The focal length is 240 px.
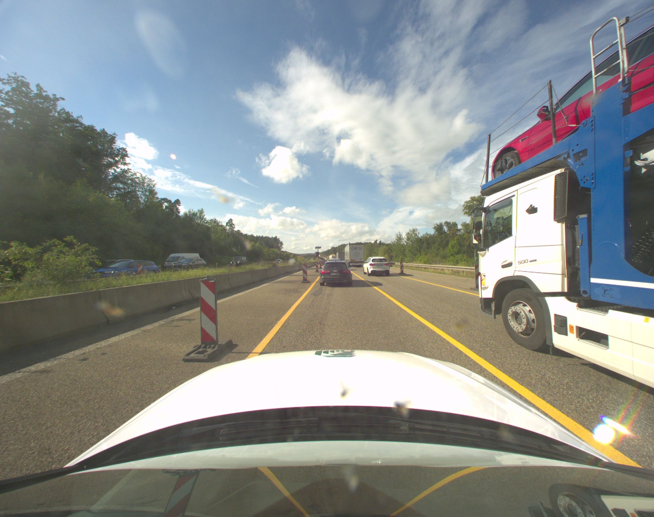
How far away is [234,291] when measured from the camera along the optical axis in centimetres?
1197

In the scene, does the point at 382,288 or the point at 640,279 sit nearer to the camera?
the point at 640,279

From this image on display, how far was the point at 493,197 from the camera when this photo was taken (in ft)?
15.8

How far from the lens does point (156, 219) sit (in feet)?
128

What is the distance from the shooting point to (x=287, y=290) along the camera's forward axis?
38.6ft

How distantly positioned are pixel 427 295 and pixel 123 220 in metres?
35.9

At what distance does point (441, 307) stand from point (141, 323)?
8.07m

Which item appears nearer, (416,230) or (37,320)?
(37,320)

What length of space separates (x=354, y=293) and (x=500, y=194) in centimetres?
721

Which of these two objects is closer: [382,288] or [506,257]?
[506,257]

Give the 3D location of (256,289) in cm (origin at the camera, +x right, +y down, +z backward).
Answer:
(-389, 166, -1263)

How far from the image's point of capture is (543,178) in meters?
3.61

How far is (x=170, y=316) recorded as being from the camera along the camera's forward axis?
667 cm

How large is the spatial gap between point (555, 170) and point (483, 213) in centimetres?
147

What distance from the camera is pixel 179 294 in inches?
348

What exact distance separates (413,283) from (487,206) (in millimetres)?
9959

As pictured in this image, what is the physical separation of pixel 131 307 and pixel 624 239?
9656mm

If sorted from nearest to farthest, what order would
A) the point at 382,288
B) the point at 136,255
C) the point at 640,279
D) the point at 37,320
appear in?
1. the point at 640,279
2. the point at 37,320
3. the point at 382,288
4. the point at 136,255

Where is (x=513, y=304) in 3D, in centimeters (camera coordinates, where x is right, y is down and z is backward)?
(319, 82, -428)

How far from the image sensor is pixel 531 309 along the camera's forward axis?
3.88 meters

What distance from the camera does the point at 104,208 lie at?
28638 millimetres

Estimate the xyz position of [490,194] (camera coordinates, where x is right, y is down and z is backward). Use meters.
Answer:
(3.38, -1.32, -5.20)

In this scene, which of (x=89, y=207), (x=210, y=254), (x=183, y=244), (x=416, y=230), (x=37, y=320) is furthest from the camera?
(x=416, y=230)
